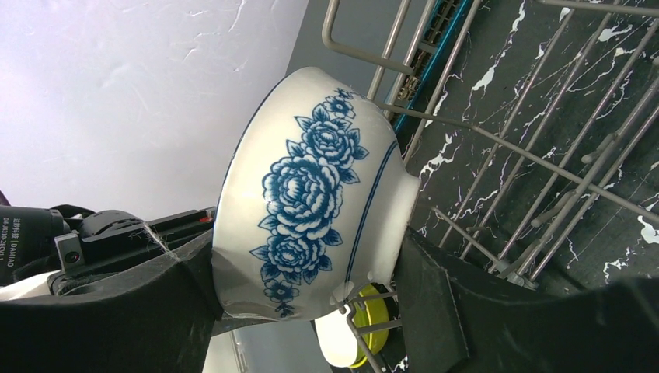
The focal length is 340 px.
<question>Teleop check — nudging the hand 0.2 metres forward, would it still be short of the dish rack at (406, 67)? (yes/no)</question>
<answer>no</answer>
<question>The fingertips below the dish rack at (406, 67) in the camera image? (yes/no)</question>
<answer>Yes.</answer>
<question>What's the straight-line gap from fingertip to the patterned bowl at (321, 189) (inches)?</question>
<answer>About 1.8 inches from the patterned bowl at (321, 189).</answer>
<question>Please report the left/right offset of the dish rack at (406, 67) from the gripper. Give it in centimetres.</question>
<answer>6.4 centimetres to the right to line up with the dish rack at (406, 67).</answer>
